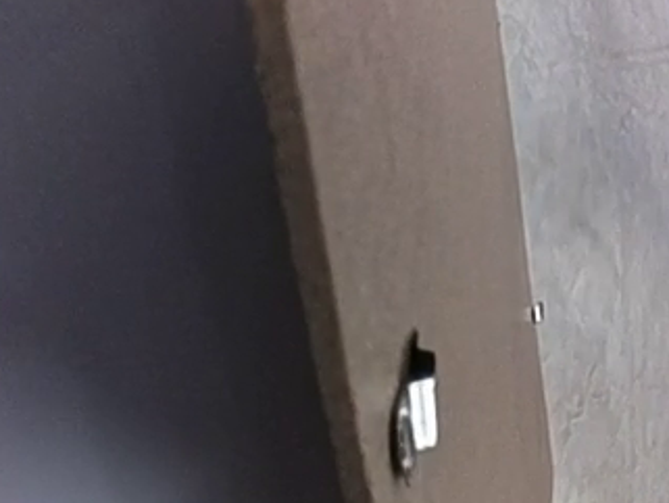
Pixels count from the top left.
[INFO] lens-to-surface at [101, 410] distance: 0.186m
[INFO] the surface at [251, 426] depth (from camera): 0.228m
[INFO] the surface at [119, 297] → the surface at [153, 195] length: 0.030m
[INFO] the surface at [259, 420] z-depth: 0.231m
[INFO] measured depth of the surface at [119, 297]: 0.193m
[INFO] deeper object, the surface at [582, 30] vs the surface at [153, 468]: The surface at [582, 30]
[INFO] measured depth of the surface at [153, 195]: 0.202m
